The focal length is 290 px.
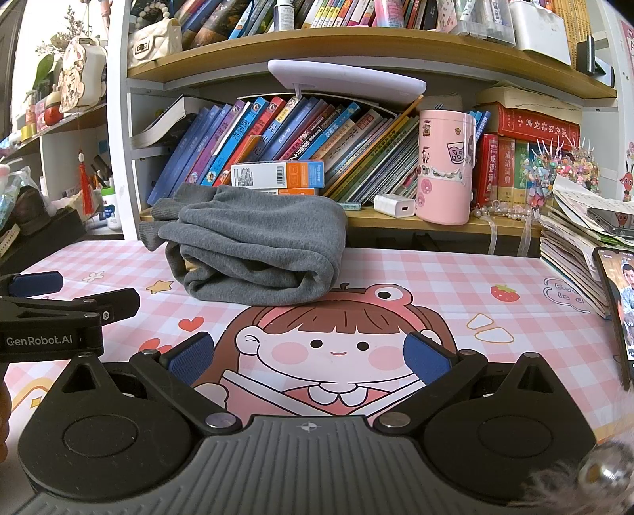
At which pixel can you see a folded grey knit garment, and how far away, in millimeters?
(253, 253), 259 millimeters

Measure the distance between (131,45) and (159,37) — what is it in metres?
0.066

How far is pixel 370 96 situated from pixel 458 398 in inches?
17.49

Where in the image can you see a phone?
(618, 309)

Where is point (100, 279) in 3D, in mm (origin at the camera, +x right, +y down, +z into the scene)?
(-296, 22, 347)

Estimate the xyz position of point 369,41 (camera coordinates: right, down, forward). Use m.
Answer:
(0.093, -0.333, 0.344)

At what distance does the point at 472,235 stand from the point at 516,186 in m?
0.195

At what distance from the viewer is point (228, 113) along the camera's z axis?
467 millimetres

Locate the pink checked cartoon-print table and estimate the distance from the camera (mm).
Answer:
(436,277), 328 mm

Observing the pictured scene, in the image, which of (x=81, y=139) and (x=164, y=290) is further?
(x=81, y=139)

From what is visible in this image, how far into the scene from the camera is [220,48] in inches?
13.93

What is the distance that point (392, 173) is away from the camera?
452 mm

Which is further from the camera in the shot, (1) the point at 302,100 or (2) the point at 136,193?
(2) the point at 136,193

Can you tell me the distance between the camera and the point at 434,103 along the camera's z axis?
0.451 m

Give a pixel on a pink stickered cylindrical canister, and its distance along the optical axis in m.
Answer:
[445, 166], 0.355 m

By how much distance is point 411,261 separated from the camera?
0.373m

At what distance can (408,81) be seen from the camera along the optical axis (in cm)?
31.1

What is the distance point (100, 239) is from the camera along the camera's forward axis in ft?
1.952

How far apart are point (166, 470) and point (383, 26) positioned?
51.8 cm

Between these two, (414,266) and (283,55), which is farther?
(283,55)

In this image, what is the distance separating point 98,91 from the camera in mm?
414
